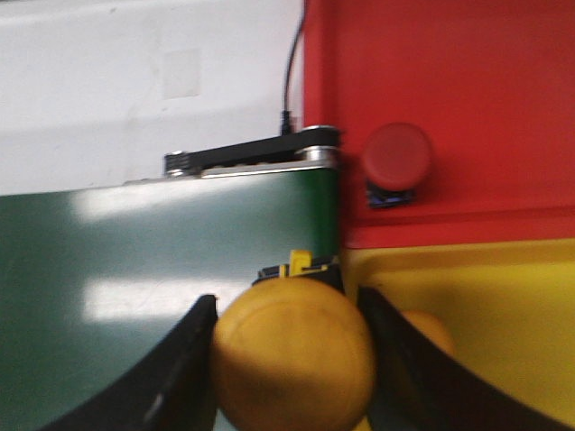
**Could you estimate how much farther point column 371, row 229 is from the camera than point column 187, row 417 (centimetres)?**
about 20.3 cm

**How far away does point column 25, row 205 sit from the point where this was shot (centimetres)?**
about 27.2 cm

**How far off is point column 568, row 243 from point column 250, row 390 (centimetres)?**
about 24.9 cm

**Which of point column 568, row 243 or point column 250, row 390 is the shorter distance from the camera?**
point column 250, row 390

**From where this photo was taken, how far away is point column 142, row 336 (centimetres)?**
about 24.8 cm

**Distance, point column 187, row 417 to point column 431, row 362 (centimetres)?**
about 4.3 cm

**Camera-to-point column 431, row 362 range (centimetres)?**
about 7.9 cm

